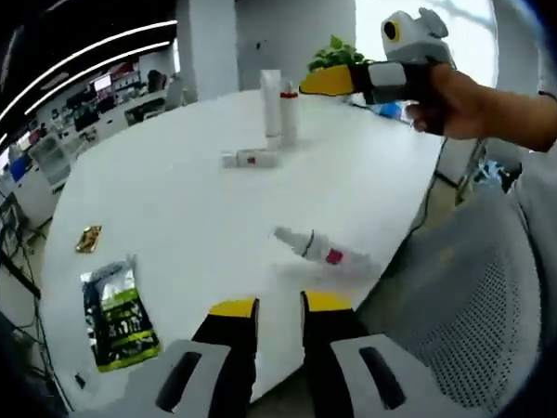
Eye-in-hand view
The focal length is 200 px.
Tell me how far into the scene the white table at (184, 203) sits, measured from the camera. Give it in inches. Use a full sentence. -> The z-distance from the camera to the white table at (184, 203) is 12.0 in.
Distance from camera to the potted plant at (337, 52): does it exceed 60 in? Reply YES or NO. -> NO
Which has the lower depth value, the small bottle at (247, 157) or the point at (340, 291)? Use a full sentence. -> Depth-wise, of the small bottle at (247, 157) and the point at (340, 291), the nearer is the point at (340, 291).
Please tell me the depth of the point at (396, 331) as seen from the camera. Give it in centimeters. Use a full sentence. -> Looking through the camera, the point at (396, 331) is about 14.6 cm away.
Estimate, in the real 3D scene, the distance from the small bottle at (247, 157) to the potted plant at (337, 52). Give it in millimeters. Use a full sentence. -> The small bottle at (247, 157) and the potted plant at (337, 52) are 877 mm apart.
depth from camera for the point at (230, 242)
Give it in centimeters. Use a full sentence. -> The range from the camera to the point at (230, 242) is 24.9 cm.
